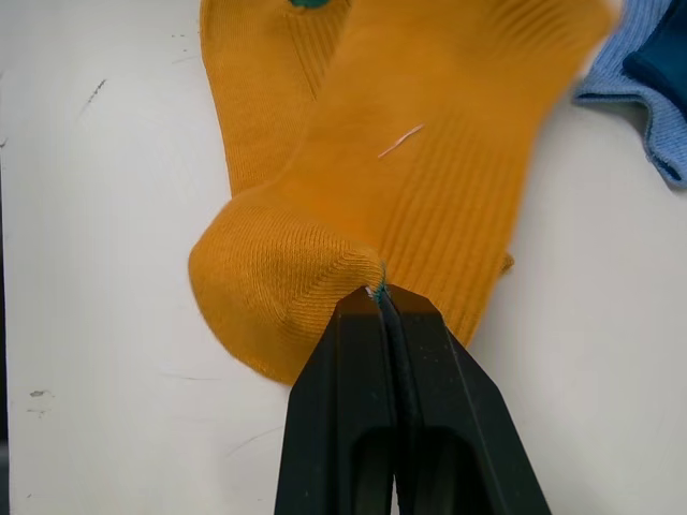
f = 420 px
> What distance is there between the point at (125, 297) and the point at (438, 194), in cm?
about 11.5cm
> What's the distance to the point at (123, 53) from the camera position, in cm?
about 19.5cm
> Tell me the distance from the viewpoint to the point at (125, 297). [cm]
about 14.9cm
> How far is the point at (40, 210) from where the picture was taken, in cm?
about 16.4cm
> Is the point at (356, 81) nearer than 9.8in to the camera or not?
yes
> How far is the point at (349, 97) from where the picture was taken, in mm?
about 153mm
